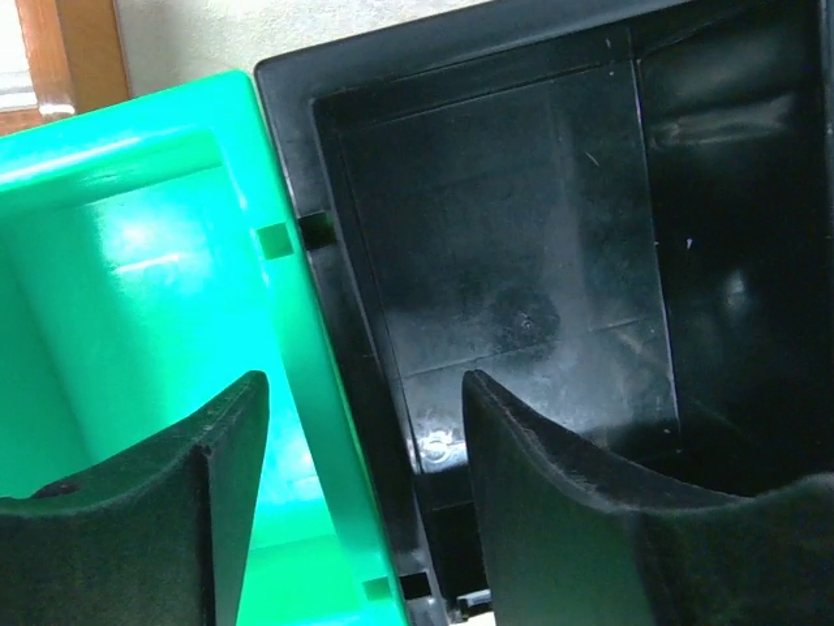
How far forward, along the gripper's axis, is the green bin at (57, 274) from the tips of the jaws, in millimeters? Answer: The green bin at (57, 274): 55 millimeters.
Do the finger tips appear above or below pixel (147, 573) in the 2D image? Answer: In the 2D image, the finger tips are above pixel (147, 573).
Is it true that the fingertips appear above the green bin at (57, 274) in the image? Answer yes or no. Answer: No.
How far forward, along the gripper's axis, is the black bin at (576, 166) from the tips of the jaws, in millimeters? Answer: The black bin at (576, 166): 77 millimeters.
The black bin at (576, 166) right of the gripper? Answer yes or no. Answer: yes
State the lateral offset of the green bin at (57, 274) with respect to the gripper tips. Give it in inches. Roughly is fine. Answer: 4 inches to the left, more or less.
